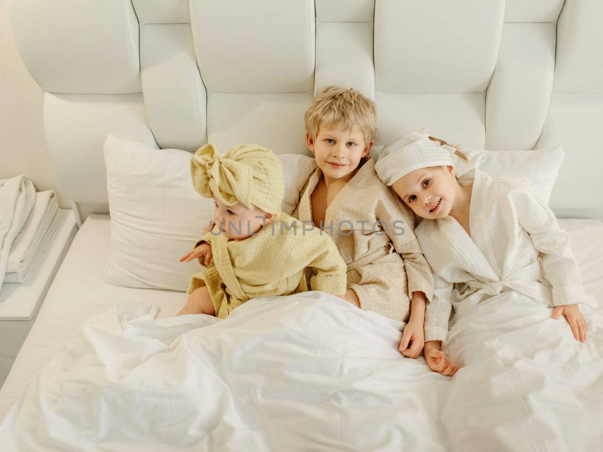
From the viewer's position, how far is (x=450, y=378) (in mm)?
1157

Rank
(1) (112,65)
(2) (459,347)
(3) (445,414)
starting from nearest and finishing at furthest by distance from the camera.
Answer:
(3) (445,414) < (2) (459,347) < (1) (112,65)

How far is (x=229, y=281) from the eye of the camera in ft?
3.99

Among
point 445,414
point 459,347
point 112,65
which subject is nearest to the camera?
point 445,414

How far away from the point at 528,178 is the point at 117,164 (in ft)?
3.85

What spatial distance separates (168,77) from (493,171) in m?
0.97

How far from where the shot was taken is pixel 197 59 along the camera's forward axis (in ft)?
4.72

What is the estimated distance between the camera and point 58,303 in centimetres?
146

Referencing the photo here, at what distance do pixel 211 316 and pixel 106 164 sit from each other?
1.96 feet

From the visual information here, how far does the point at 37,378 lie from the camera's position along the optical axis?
1077 mm

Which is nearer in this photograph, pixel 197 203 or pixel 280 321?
pixel 280 321

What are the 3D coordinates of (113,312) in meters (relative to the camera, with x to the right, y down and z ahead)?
(-0.46, 0.21, 1.23)

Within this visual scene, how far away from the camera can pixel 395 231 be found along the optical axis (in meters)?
1.35

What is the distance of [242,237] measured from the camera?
3.78ft

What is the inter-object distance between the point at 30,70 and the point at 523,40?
1.42m

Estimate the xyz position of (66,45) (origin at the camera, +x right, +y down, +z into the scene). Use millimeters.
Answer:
(-661, -508, 1410)

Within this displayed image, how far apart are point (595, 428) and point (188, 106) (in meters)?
1.28

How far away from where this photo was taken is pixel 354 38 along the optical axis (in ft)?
4.64

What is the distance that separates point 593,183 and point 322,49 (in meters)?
0.92

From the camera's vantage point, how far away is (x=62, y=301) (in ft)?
4.80

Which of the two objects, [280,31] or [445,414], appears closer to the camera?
[445,414]

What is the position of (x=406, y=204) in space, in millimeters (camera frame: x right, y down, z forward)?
(296, -61, 1405)

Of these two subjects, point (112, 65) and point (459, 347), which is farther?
point (112, 65)
